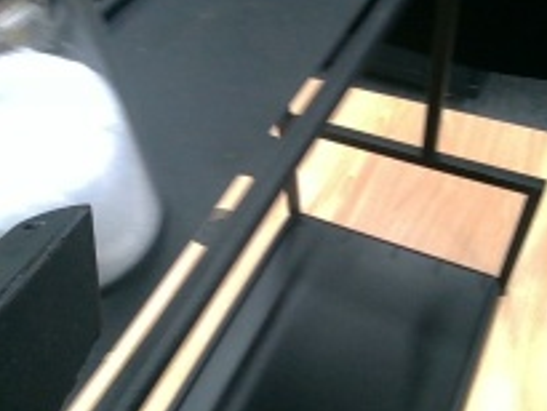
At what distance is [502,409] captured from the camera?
40.7cm

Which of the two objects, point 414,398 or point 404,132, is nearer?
point 414,398

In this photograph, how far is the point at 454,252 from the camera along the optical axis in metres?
0.499

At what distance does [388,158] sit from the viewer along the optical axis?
581mm

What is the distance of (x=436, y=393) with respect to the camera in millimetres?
419

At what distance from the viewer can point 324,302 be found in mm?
479

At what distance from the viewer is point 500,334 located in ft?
1.458

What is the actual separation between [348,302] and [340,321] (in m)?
0.019

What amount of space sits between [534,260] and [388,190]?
0.465ft

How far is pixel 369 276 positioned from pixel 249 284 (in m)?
0.102

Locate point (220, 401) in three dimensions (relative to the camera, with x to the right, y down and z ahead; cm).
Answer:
(-4.0, 14.6, 43.1)

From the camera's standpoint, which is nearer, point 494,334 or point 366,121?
point 494,334

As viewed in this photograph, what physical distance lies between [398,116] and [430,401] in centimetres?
31.5

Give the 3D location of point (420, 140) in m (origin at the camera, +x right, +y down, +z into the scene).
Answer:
(0.150, -0.067, 0.594)

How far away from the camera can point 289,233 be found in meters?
0.531

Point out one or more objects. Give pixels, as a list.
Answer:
- jar [33,148]

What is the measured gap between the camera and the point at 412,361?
17.22 inches
